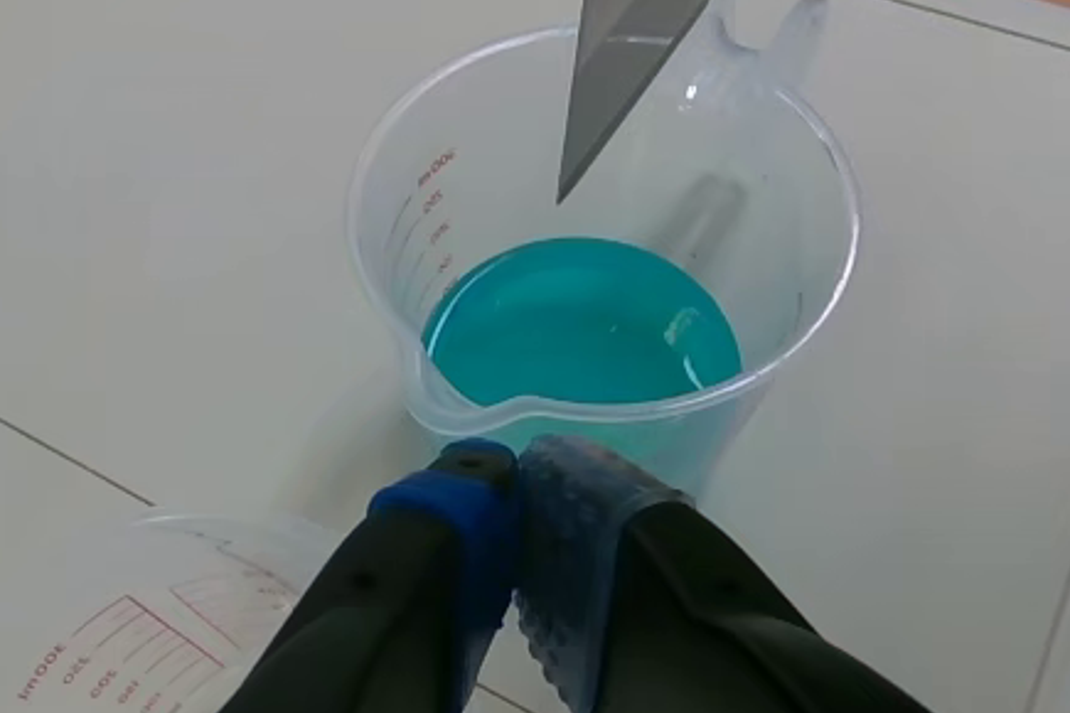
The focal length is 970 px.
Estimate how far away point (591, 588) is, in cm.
11.0
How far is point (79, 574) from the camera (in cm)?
26.2
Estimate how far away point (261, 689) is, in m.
0.079
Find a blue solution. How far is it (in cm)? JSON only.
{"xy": [559, 318], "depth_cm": 25.5}
